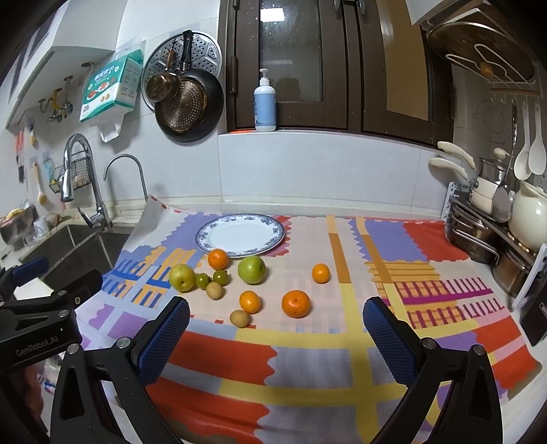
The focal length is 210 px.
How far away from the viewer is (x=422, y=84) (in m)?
0.417

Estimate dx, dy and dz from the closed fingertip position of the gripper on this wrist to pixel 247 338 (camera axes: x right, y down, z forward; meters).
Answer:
(-0.042, 0.105, 0.133)

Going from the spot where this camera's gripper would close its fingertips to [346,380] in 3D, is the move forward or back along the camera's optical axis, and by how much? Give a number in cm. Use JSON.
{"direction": "forward", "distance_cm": 6.8}

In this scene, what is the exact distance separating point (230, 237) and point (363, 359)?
396mm

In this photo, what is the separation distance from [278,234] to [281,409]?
1.261ft

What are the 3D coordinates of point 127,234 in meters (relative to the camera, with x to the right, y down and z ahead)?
(-0.502, -0.001, 0.580)

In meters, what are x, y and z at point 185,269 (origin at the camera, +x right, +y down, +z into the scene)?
(-0.155, 0.059, 0.330)

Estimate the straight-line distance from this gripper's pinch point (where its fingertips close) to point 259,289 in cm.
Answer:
23.4

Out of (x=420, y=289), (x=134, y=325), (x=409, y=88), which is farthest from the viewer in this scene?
(x=409, y=88)

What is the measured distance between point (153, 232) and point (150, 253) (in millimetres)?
127

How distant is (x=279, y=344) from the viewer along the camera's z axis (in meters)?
0.254

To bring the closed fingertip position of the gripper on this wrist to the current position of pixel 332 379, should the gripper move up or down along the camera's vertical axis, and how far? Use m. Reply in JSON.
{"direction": "down", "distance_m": 0.136}

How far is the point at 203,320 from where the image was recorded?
11.32 inches

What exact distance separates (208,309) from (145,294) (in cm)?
13.6

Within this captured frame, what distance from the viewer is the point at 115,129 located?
18.60 inches

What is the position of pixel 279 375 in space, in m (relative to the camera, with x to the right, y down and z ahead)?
(0.004, 0.168, 0.212)

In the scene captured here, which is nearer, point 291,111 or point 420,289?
point 420,289

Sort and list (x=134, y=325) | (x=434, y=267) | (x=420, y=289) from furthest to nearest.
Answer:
(x=434, y=267) → (x=420, y=289) → (x=134, y=325)

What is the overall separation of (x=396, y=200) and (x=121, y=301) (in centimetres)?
73.3

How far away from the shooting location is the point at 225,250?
457 mm

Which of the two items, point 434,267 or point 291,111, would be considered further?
point 291,111

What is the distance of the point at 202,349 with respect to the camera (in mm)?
240

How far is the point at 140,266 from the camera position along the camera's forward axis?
401 mm

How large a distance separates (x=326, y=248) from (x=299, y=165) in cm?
24.0

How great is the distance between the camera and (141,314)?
0.927ft

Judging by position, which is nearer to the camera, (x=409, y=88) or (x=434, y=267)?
(x=434, y=267)

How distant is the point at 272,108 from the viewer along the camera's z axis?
493 mm
